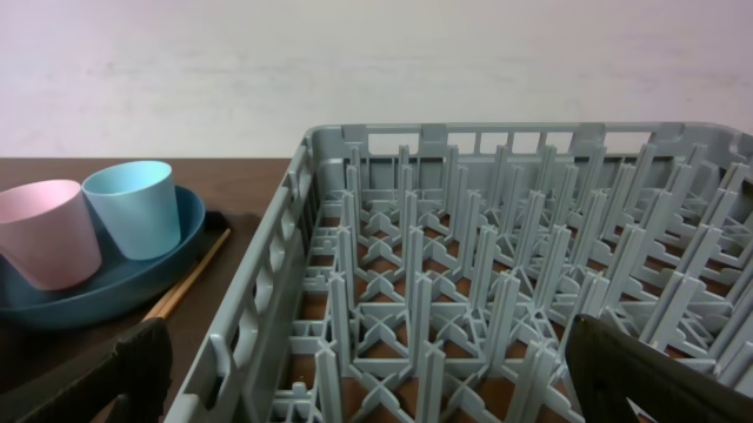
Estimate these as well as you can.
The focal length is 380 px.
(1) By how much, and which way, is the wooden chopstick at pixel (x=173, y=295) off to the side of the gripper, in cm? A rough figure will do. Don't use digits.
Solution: left: eighteen centimetres
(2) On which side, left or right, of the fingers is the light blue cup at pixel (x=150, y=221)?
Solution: left
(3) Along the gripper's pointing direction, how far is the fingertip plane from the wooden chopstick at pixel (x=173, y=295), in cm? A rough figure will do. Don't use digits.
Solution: twenty centimetres
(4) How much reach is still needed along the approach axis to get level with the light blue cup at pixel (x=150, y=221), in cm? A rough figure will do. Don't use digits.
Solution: twenty-five centimetres
